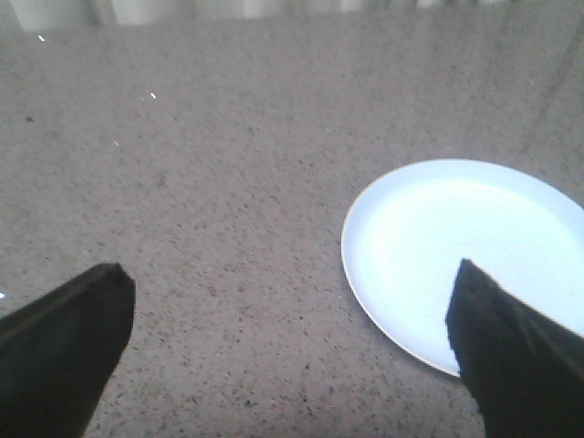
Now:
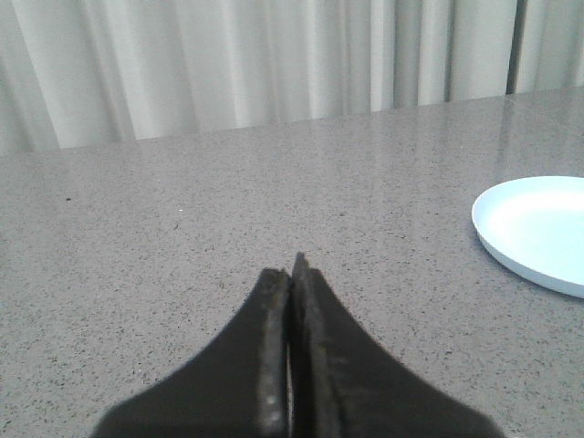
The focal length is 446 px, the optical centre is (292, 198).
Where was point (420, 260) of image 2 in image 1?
hidden
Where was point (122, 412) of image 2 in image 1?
on the gripper
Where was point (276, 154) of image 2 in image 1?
[291, 70]
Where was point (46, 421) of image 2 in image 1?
out of view
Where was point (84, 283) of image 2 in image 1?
[43, 267]
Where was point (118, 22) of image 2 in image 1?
out of view
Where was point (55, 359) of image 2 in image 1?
hidden
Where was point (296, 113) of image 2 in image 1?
[320, 1]
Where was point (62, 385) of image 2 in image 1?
out of view
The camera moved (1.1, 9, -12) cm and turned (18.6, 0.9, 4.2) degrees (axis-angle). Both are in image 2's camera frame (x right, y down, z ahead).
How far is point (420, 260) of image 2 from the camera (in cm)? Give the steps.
Match in image 1: hidden, so can't triangulate
Estimated depth ≈ 39.9 cm
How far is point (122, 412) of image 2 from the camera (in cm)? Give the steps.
Match in image 1: it moves with the camera, so can't triangulate
Estimated depth ≈ 5.8 cm
